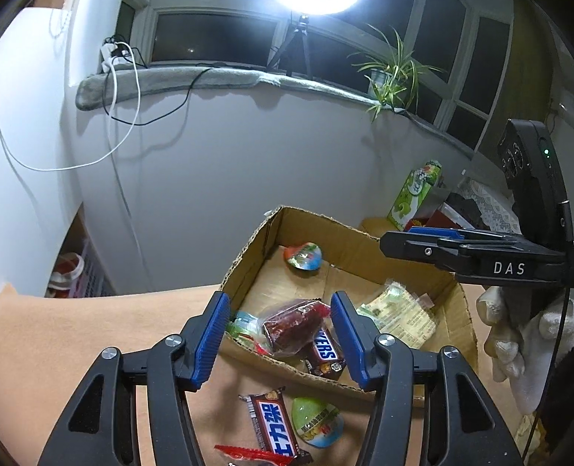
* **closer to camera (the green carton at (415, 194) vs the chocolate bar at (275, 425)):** The chocolate bar
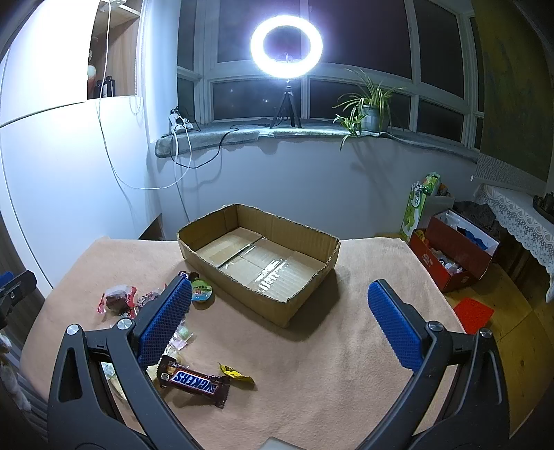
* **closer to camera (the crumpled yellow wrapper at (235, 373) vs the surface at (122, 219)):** The crumpled yellow wrapper at (235, 373)
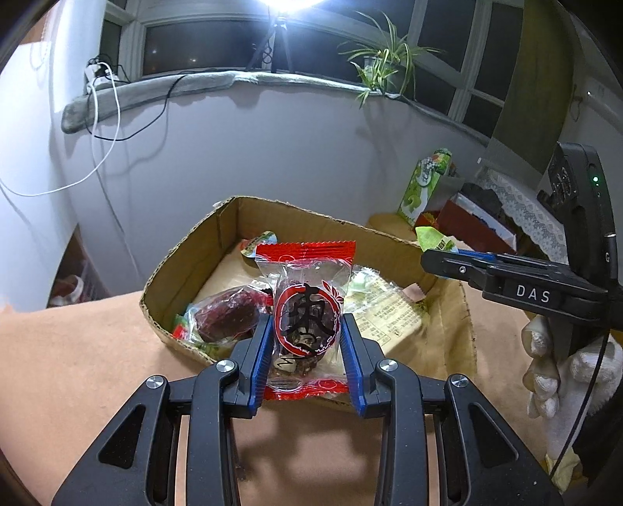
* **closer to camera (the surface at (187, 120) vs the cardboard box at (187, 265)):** The cardboard box at (187, 265)
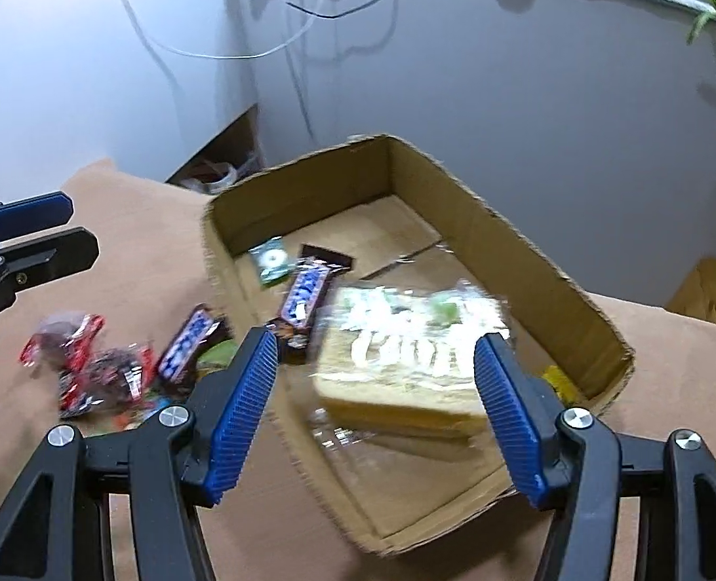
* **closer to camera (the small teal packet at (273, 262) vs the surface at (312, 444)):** The surface at (312, 444)
